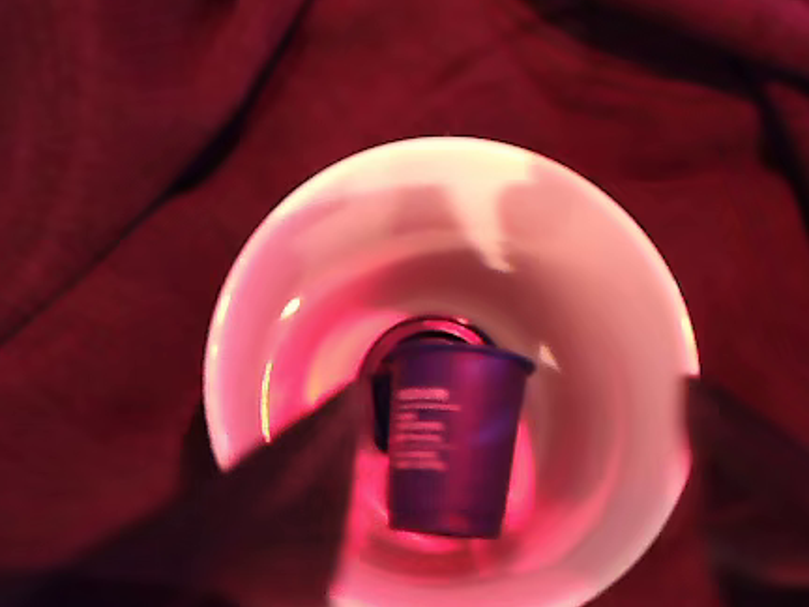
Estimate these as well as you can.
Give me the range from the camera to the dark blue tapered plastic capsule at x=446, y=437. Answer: 17.2cm
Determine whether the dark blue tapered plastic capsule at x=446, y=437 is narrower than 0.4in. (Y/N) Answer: N
